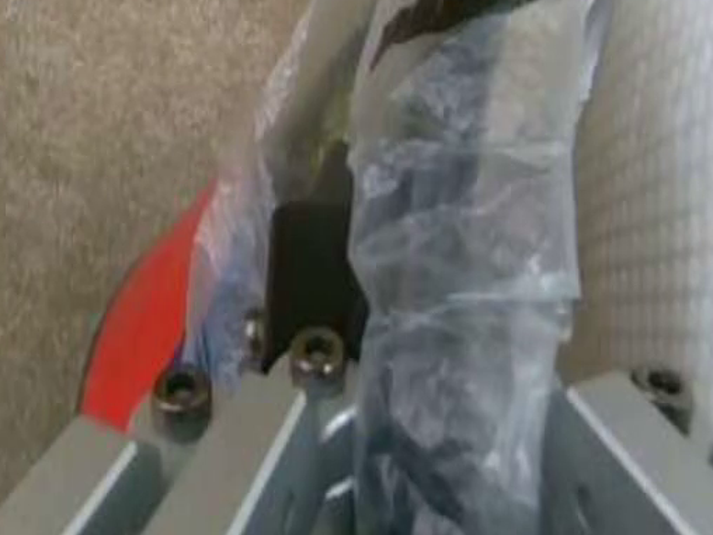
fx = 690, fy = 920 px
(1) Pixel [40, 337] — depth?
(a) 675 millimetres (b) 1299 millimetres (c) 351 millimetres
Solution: c
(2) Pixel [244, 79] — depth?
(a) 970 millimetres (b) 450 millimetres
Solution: b
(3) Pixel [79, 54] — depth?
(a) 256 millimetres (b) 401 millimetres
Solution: b
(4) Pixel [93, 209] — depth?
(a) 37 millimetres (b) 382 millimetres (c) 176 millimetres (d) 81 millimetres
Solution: b
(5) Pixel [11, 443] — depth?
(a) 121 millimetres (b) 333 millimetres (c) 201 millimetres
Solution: b
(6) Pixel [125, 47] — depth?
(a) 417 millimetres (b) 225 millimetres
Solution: a
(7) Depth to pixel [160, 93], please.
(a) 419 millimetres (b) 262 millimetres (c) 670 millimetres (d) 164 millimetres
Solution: a
